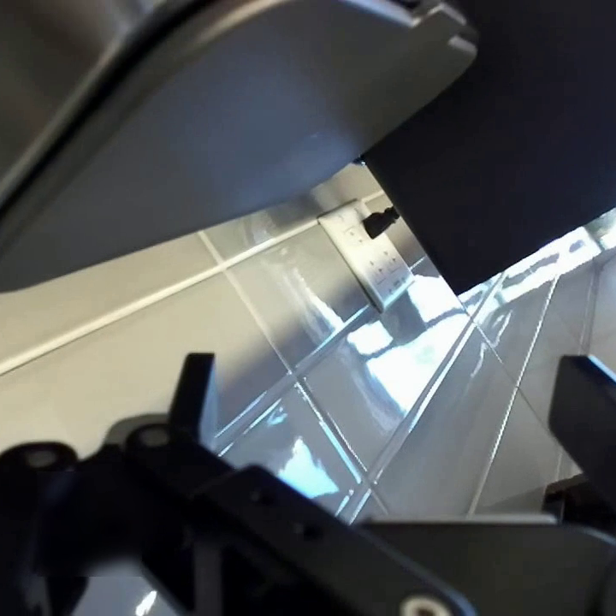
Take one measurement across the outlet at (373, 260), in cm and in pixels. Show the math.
True size: about 12.4 cm
Opposite edges: (339, 208), (398, 296)
Size in pixels = sqrt((398 - 339)^2 + (296 - 208)^2) = 106 px
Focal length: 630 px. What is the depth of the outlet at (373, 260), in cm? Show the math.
Depth = focal length * true size / size in pixels = 630 * 12.4 / 106 = 73.7 cm
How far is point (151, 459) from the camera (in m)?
0.109
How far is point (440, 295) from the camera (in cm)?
82.1
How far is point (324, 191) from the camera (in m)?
0.737
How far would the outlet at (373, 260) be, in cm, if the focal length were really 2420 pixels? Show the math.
Depth = focal length * true size / size in pixels = 2420 * 12.4 / 106 = 283.1 cm
